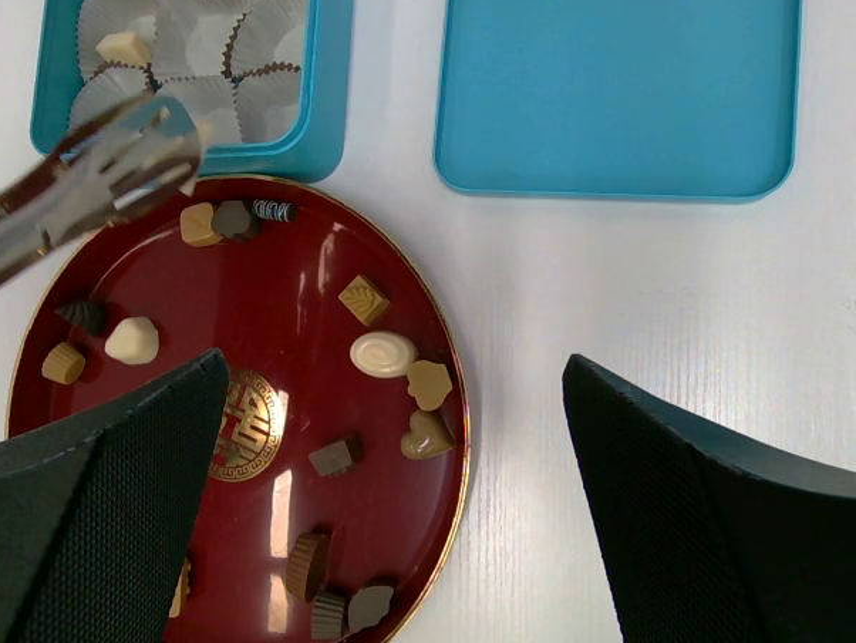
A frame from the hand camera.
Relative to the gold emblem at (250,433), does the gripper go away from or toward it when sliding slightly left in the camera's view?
toward
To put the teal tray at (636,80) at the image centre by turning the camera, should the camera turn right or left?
right
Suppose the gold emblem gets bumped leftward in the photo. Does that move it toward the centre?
no
